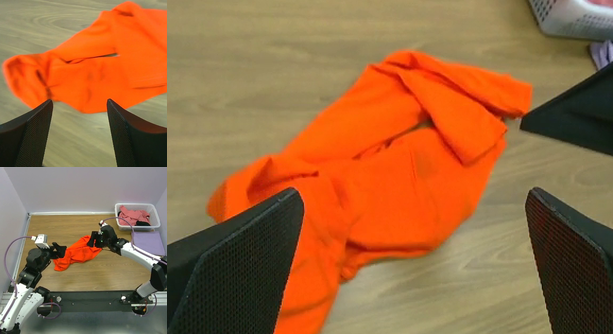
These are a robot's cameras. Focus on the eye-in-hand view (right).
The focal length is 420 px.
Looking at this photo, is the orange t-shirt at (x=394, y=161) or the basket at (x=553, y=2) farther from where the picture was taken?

basket

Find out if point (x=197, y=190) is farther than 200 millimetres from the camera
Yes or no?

Yes.

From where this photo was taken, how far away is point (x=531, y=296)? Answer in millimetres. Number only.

450

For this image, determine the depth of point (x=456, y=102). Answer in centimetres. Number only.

48.9

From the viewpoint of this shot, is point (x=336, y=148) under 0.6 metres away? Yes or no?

Yes.

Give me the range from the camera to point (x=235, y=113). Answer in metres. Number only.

0.420

